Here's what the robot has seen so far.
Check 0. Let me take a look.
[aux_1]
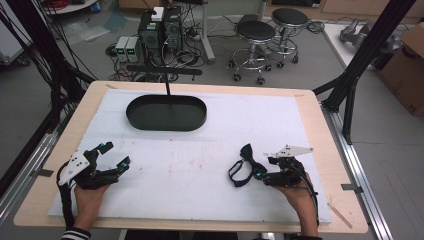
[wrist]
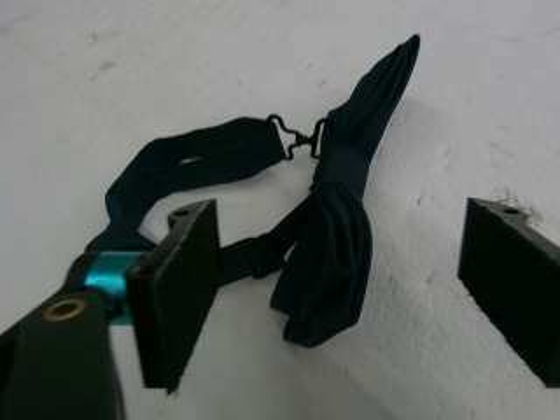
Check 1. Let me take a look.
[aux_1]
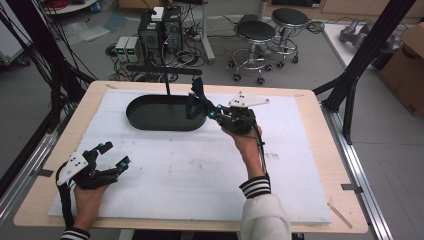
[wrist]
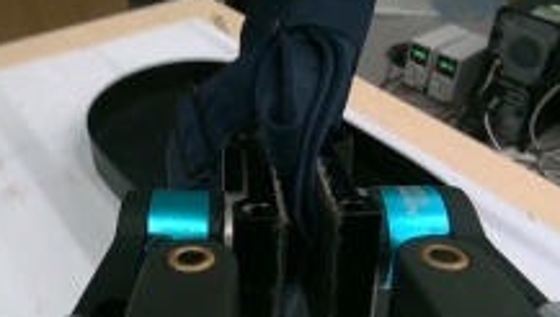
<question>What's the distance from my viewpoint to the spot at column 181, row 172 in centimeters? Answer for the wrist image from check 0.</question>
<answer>16.5cm</answer>
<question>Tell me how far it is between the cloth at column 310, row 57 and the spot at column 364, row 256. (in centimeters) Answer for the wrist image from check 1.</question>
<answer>3.3cm</answer>
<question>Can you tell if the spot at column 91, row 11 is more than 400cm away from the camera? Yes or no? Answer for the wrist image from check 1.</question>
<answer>No</answer>
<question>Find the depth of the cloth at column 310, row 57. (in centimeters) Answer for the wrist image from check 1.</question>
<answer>9.3cm</answer>
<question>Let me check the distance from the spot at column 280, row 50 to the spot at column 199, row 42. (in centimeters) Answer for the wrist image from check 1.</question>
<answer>48.1cm</answer>
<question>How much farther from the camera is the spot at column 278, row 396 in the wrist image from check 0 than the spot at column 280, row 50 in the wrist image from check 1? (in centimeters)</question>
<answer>3.1cm</answer>
